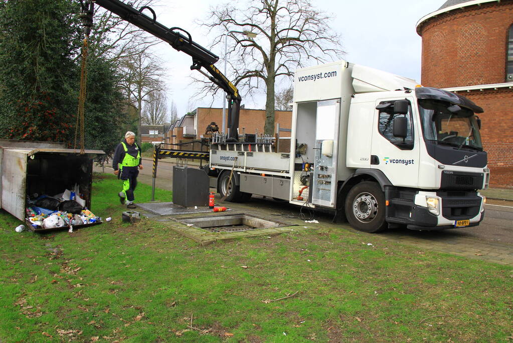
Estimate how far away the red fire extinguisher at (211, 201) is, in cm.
982.8
